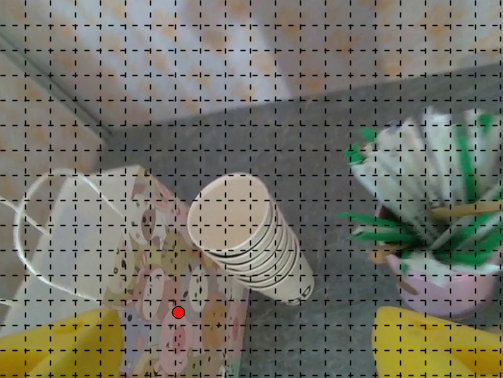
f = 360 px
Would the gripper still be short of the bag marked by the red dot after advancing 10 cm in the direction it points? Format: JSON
{"value": true}
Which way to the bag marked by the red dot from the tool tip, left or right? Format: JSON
{"value": "left"}
